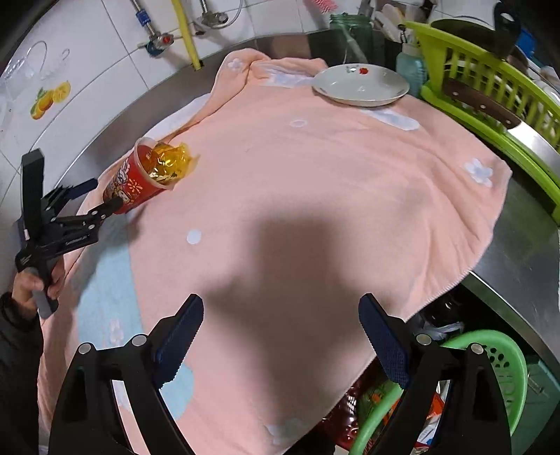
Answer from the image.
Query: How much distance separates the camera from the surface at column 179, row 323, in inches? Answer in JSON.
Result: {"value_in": 3.2}
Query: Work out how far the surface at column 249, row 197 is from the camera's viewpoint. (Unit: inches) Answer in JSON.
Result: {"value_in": 9.6}
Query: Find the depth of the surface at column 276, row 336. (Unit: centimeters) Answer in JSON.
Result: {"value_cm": 16.7}
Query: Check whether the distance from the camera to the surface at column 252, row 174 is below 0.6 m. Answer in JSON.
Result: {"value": true}
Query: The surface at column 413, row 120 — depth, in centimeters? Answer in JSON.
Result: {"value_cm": 25.8}
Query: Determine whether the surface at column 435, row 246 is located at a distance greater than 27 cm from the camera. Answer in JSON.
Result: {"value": false}
